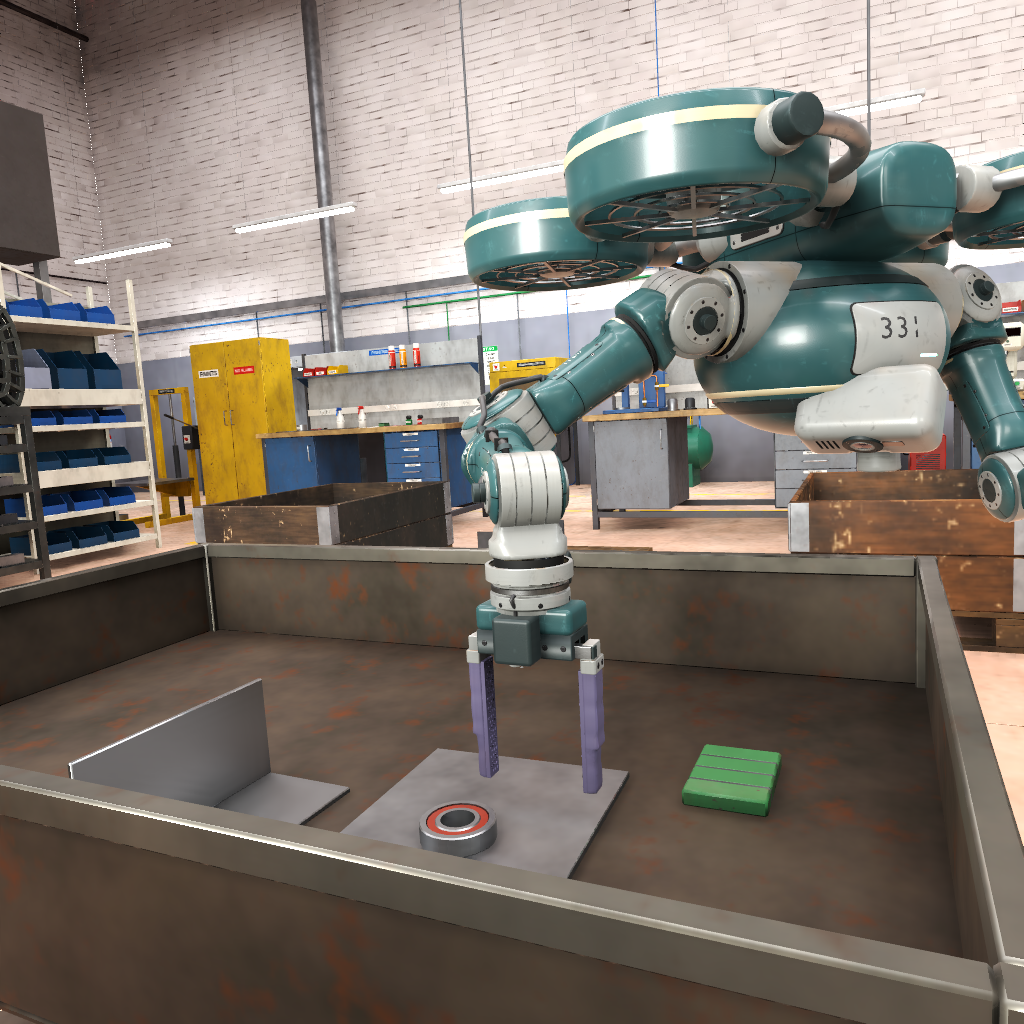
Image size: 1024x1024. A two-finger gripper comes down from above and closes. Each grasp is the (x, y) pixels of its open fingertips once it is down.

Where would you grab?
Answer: [[683, 775], [787, 789]]

